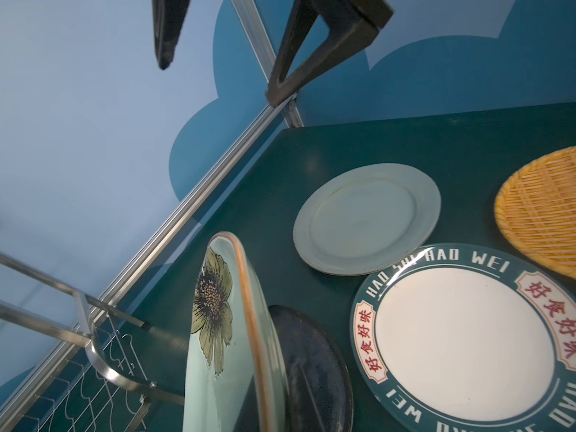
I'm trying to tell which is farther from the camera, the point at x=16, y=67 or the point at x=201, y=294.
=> the point at x=16, y=67
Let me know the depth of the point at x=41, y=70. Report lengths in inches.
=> 15.5 inches
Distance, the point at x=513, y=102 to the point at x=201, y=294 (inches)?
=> 23.5 inches
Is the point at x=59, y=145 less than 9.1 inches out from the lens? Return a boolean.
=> false
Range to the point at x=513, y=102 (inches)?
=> 18.5 inches
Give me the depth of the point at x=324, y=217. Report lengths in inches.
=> 17.3 inches
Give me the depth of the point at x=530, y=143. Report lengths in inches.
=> 14.8 inches
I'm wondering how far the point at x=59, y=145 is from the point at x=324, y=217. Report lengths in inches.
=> 19.3 inches
